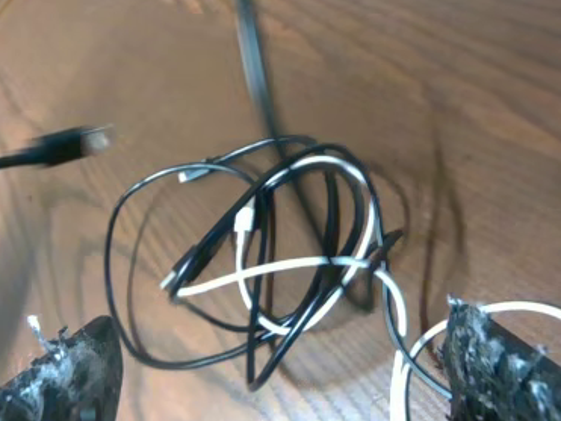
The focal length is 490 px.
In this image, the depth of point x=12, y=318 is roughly 15.5 inches.
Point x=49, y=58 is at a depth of 22.5 inches.
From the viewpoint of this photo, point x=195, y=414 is 10.6 inches away.
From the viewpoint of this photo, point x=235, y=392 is 10.3 inches away.
